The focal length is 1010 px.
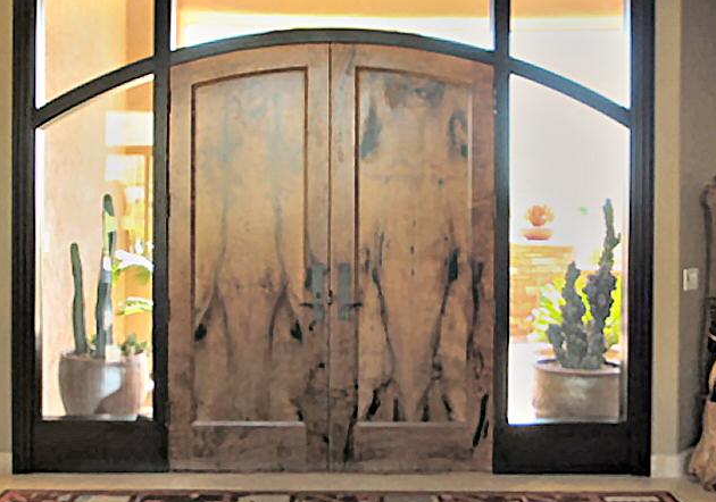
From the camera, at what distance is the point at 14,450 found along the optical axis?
16.8 feet

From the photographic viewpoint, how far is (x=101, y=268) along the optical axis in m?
5.19

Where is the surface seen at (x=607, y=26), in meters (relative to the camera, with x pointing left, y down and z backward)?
(-1.27, -1.14, -5.17)

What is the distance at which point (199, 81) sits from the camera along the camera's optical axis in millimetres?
5098

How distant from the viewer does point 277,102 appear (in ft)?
16.8

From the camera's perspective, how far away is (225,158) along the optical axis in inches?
202

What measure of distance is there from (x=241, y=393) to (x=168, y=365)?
0.40m

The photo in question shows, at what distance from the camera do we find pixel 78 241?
204 inches

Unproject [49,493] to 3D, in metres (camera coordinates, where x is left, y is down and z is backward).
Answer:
(1.47, 1.15, -4.80)

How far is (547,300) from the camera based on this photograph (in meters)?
5.25

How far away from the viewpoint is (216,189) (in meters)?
5.14

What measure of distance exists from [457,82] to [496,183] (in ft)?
1.80

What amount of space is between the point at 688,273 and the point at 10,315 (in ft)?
11.3

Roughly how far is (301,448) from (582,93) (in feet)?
7.52

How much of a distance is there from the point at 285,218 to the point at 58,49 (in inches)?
57.5

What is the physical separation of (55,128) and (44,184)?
292 mm

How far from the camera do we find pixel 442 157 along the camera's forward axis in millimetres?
5163

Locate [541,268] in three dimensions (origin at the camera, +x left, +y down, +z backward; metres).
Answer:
(-0.94, 0.09, -5.23)
